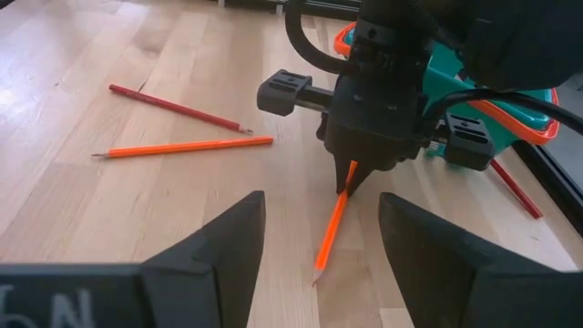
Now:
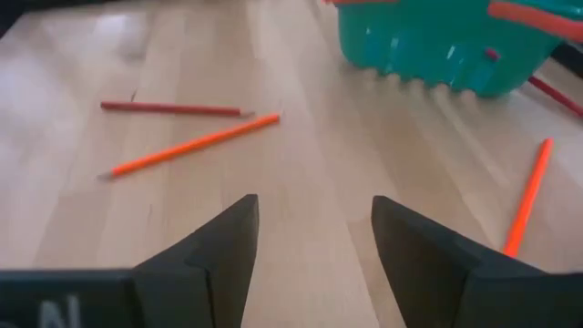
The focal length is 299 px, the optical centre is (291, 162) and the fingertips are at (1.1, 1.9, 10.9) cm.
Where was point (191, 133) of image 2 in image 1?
[190, 135]
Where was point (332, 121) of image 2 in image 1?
[320, 156]
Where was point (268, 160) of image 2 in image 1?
[255, 177]
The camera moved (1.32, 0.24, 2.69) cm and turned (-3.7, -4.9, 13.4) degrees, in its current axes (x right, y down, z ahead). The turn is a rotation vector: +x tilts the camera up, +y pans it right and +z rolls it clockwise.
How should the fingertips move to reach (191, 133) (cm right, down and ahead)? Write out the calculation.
Same point in image 1: (190, 135)
Lens distortion: small
Corrected for the turn = (190, 135) rotated by (3.7, 4.9, -13.4) degrees = (211, 137)
Shift in x = 211 - 191 = 20 px
Pixels from centre = 211 - 291 = -80 px
Depth = (focal length × move right - pixels from centre × move ahead) / shift = (299 × 1.32 - (-80) × 2.69) / 20 = (394.68 - (-215.2)) / 20 = 609.88 / 20 = 30.5 cm
Right of the camera = (x - centre x) × depth / focal length = (191 - 291) × 30.5 / 299 = -10.2 cm
Down from the camera = (y - centre y) × depth / focal length = (133 - 162) × 30.5 / 299 = -3.0 cm
From the fingertips = (right, down, depth) - fingertips = (-10.2, -3.0, 30.5) - (1.1, 1.9, 10.9) = (-11.3, -4.9, 19.6) cm
If I closed now, would that point be between the fingertips? no
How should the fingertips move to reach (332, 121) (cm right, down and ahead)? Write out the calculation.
Same point in image 1: (320, 156)
Lens distortion: small, but the point shifts too little to triangulate reliably
Depth by eye ≈ 29.3 cm
Right of the camera = (x - centre x) × depth / focal length = (332 - 291) × 29.3 / 299 = 4.0 cm
Down from the camera = (y - centre y) × depth / focal length = (121 - 162) × 29.3 / 299 = -4.0 cm
From the fingertips = (right, down, depth) - fingertips = (4.0, -4.0, 29.3) - (1.1, 1.9, 10.9) = (2.9, -5.9, 18.4) cm
If I closed now, would that point be between the fingertips? no
